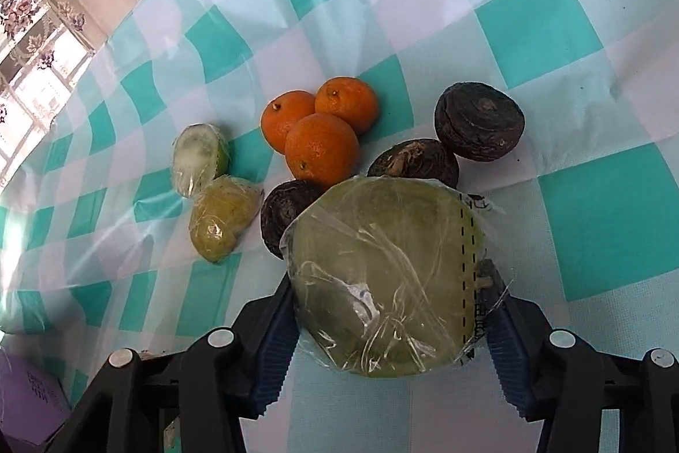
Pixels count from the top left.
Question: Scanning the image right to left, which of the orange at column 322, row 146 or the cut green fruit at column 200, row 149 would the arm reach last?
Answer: the cut green fruit

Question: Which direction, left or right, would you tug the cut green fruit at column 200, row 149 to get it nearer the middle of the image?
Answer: right

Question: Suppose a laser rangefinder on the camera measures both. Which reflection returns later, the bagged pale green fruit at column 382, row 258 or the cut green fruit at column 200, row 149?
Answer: the cut green fruit

